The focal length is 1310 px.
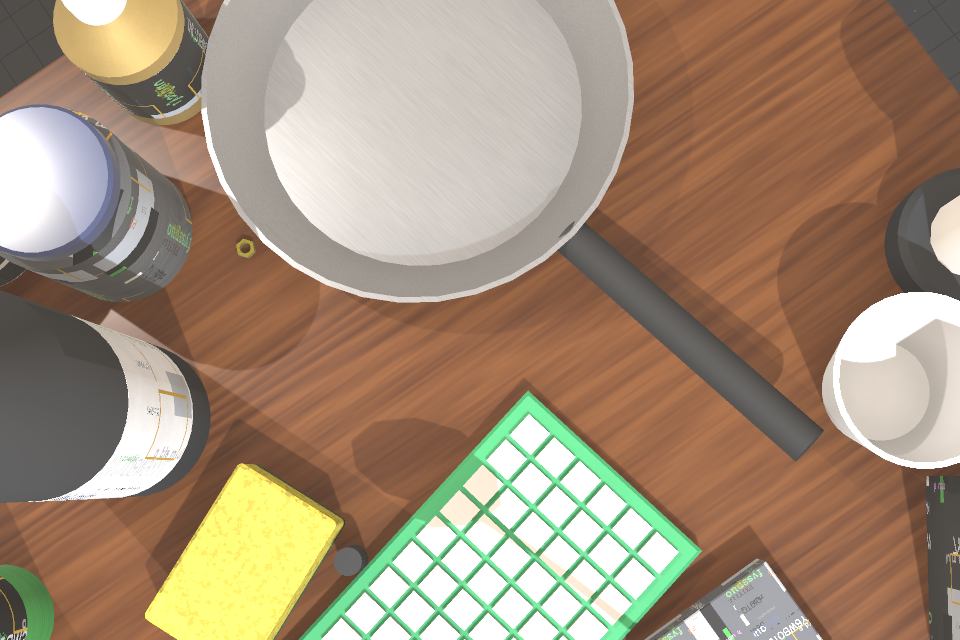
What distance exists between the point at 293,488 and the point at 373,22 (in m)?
0.275

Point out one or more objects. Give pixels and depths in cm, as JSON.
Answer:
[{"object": "jar", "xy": [87, 206], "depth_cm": 62.2}, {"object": "cap", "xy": [350, 560], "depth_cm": 71.1}]

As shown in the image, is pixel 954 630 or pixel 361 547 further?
pixel 361 547

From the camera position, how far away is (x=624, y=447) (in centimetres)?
74.0

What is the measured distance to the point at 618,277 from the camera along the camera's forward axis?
700mm

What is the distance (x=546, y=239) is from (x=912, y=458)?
0.223 meters

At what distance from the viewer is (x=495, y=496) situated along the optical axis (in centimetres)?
72.6

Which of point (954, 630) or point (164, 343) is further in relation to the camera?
point (164, 343)

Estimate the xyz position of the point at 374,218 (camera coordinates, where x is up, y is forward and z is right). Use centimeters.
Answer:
(5.9, 75.7, -6.1)

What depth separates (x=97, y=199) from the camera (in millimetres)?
622

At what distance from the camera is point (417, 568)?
0.720m

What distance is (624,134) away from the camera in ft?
2.348

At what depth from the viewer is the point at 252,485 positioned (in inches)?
27.78

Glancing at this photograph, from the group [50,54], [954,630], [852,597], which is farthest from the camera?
[50,54]

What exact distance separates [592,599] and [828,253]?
23.8 centimetres

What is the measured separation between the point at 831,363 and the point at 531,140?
21.3 centimetres

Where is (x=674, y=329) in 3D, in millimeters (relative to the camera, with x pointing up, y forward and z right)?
(-5, 688, 102)

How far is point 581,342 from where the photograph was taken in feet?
2.454
